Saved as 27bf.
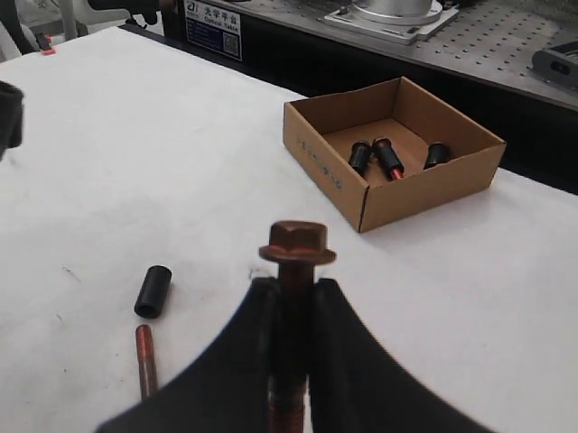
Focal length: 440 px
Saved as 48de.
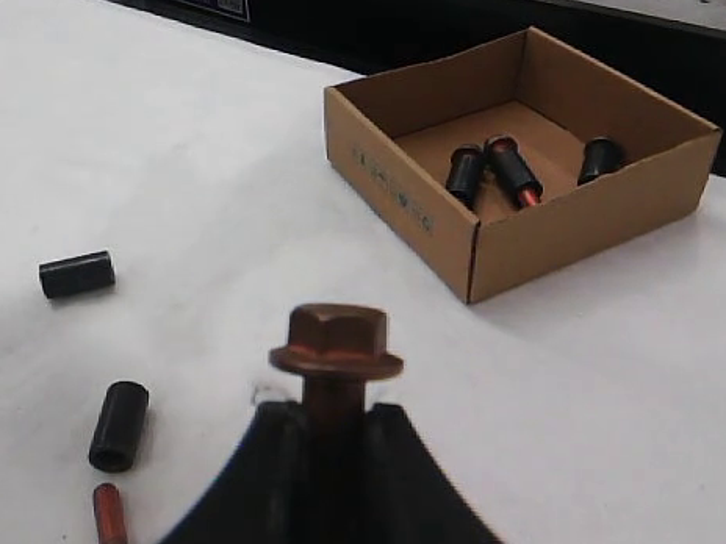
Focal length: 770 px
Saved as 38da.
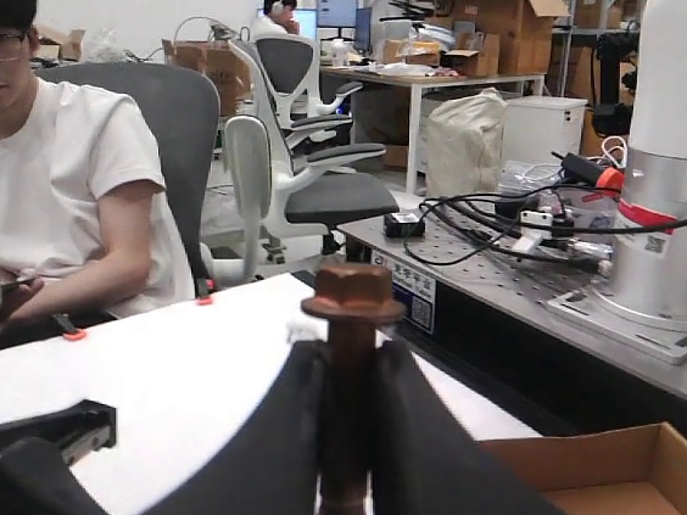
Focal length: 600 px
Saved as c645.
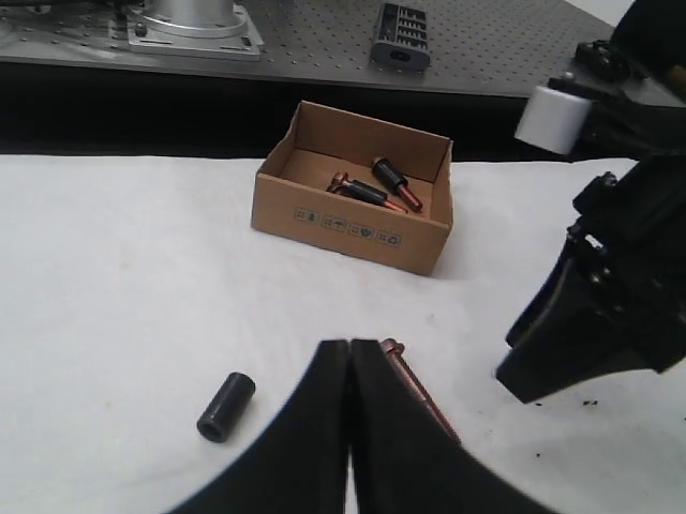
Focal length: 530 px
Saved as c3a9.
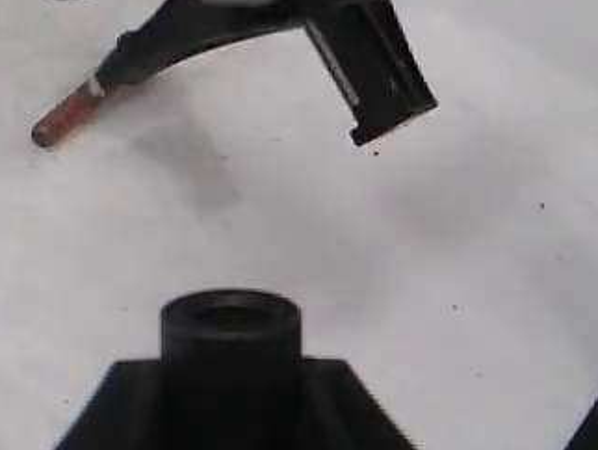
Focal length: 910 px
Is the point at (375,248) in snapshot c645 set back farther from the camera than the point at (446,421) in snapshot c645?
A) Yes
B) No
A
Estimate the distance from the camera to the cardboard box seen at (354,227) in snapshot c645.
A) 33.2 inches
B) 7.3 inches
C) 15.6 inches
C
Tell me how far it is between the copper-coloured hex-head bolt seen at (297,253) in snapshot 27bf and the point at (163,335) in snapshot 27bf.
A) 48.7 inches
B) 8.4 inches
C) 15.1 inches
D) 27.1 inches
B
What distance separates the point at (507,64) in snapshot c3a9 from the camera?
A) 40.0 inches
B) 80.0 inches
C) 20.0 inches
C
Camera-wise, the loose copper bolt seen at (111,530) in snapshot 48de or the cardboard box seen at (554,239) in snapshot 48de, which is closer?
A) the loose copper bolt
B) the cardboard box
A
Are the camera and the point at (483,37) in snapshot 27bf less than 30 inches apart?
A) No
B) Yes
B
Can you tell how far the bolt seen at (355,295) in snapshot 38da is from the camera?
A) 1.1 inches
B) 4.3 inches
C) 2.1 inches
B
